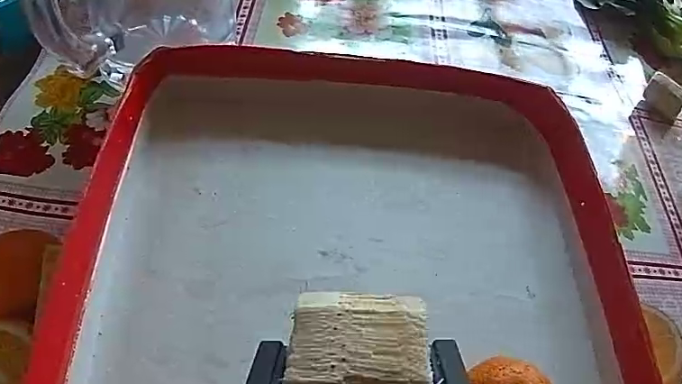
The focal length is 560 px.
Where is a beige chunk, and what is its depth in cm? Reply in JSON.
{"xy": [355, 349], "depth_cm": 10.6}
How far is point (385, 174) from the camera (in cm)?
24.9
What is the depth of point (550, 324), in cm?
21.2
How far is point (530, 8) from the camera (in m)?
0.369
